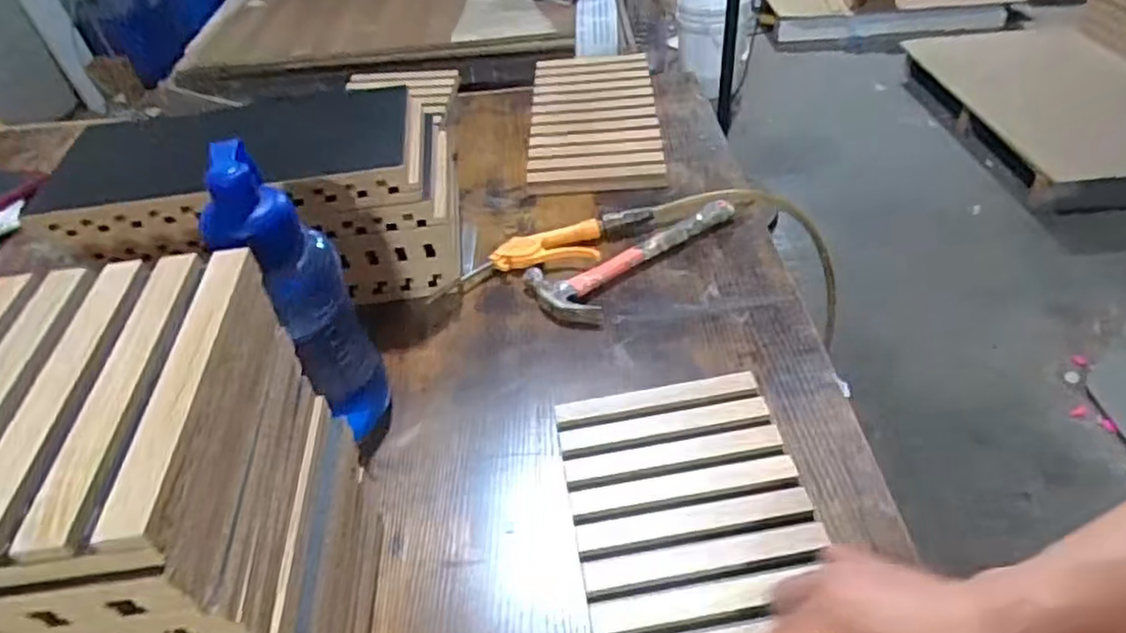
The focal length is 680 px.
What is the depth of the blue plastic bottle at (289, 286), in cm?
56.3
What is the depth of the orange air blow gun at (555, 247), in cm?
79.1
